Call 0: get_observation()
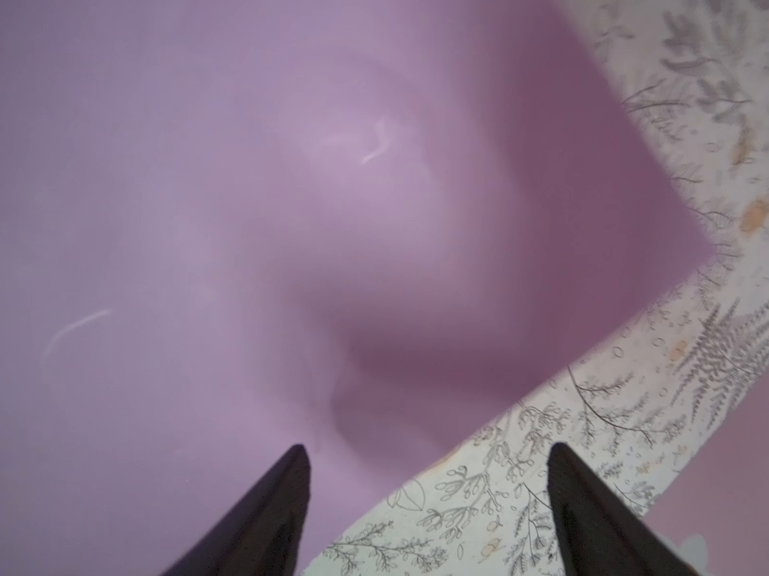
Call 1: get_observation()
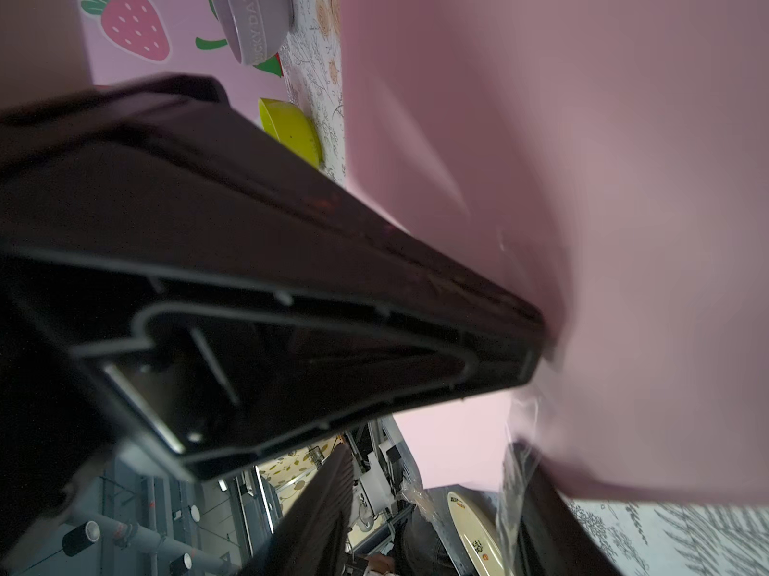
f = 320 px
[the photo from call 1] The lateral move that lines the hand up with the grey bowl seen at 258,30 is 6.4 inches left.
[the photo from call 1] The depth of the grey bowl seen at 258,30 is 12.5 inches.
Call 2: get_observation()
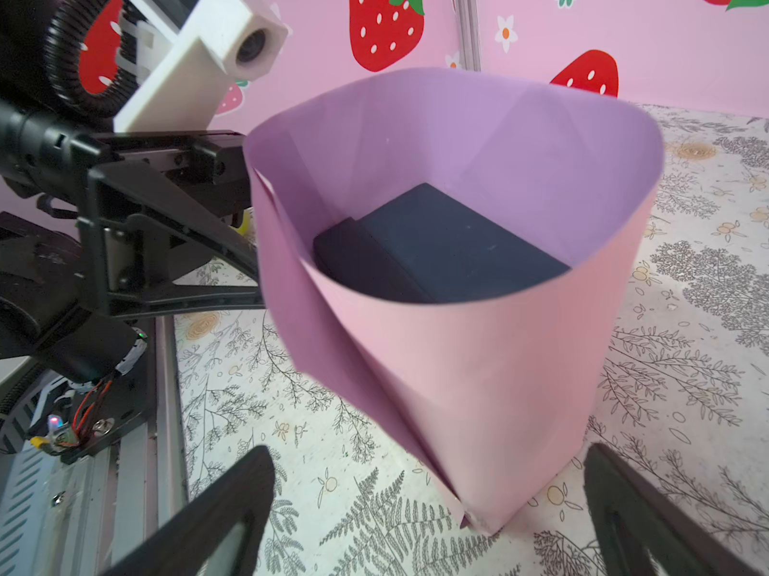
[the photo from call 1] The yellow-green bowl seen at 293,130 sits 16.3 inches from the gripper's fingertips.
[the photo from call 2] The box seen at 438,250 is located 3.5 inches from the end effector's fingertips.
